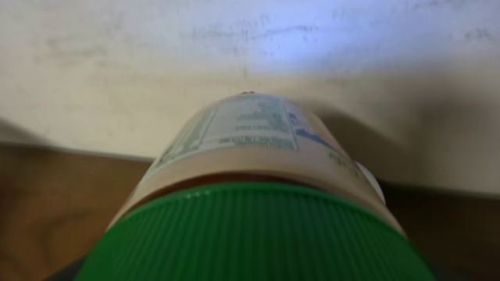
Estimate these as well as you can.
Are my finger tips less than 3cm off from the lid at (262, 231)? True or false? false
